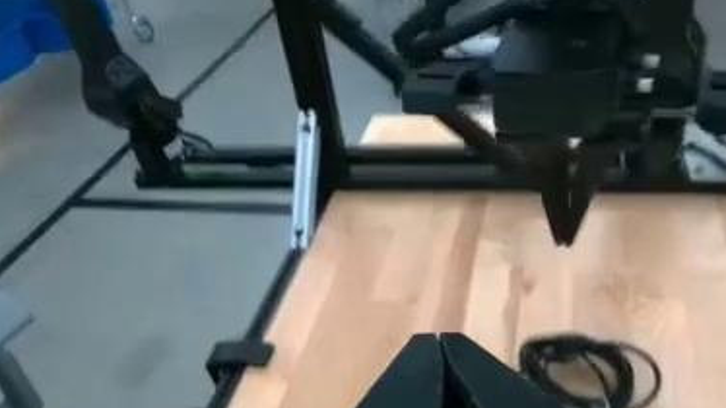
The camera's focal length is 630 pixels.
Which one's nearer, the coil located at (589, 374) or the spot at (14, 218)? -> the coil located at (589, 374)
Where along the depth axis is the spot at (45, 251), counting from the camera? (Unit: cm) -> 217.9 cm
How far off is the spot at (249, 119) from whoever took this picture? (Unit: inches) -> 105.3 in
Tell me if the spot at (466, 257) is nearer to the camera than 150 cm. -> yep
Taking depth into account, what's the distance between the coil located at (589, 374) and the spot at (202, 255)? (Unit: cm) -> 167.5 cm
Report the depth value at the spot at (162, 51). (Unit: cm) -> 356.9 cm
